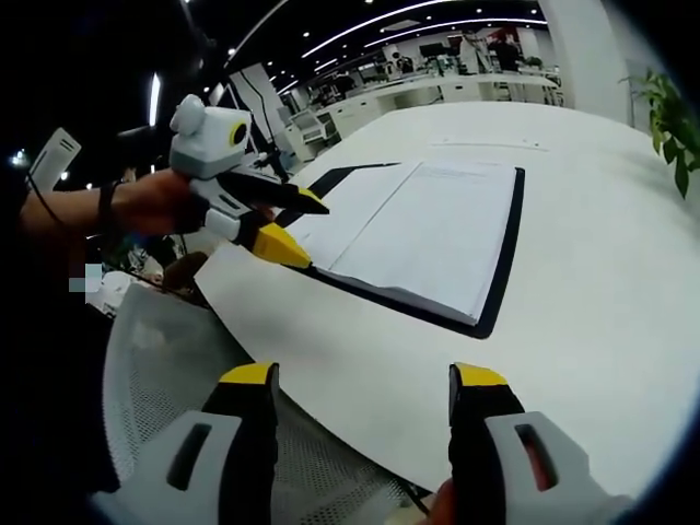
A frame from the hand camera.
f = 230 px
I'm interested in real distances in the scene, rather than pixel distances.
**Question:** Straight-line distance, the spot at pixel <389, 315> to the spot at pixel <372, 102>? Reply in plain English.
**Answer:** Approximately 2691 millimetres.

**Question:** Can you see whether the spot at pixel <389, 315> or the spot at pixel <372, 102> is farther from the camera? Reply in plain English.
**Answer:** It's the spot at pixel <372, 102>.

**Question:** Distance from camera: which is greater, the spot at pixel <236, 139> or the spot at pixel <258, 314>? Reply in plain English.
**Answer:** The spot at pixel <258, 314>, I'd say.

**Question:** I'd like the distance from the camera to the spot at pixel <541, 155>. Reply in plain English.
**Answer:** Approximately 308 millimetres.

**Question:** Identify the one closer to the camera: the spot at pixel <423, 265> or the spot at pixel <330, 166>. Reply in plain English.
**Answer:** The nearer one is the spot at pixel <423, 265>.

